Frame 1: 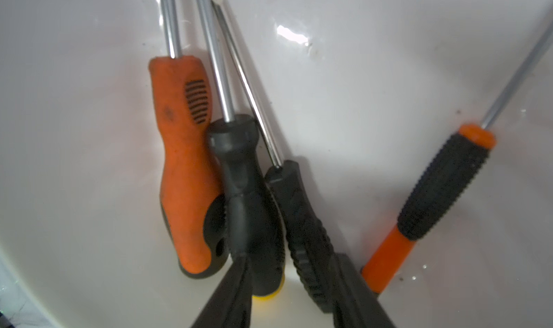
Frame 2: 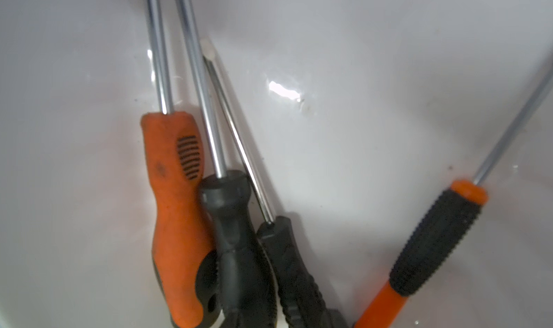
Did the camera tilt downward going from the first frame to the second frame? No
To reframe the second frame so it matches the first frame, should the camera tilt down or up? Down
